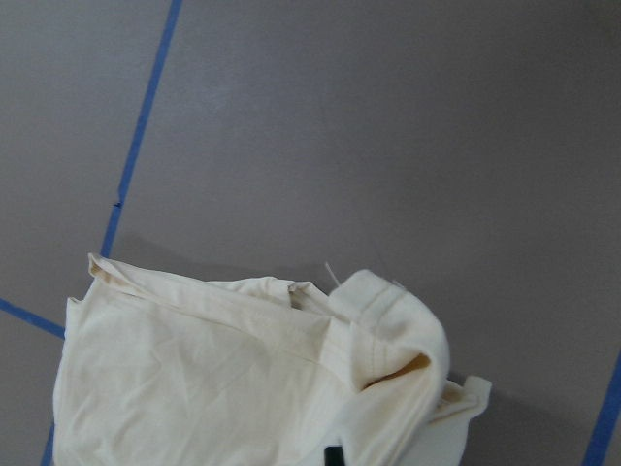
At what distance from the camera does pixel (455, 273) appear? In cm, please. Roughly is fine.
31 centimetres

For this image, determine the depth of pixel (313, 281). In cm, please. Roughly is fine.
34 centimetres

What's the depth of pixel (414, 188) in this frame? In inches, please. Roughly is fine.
13 inches

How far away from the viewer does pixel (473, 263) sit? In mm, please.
304 millimetres

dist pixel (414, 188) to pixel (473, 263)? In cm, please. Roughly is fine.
7 centimetres

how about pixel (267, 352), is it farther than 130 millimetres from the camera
yes

